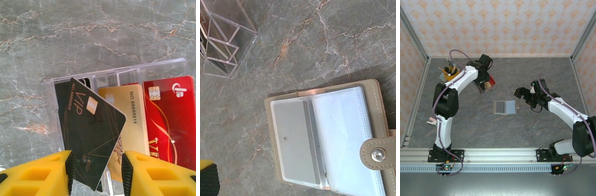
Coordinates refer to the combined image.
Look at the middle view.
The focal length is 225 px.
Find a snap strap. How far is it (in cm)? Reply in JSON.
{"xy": [387, 151], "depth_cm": 15.1}
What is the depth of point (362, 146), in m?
0.156
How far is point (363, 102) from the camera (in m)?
0.175
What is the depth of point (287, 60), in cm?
25.2
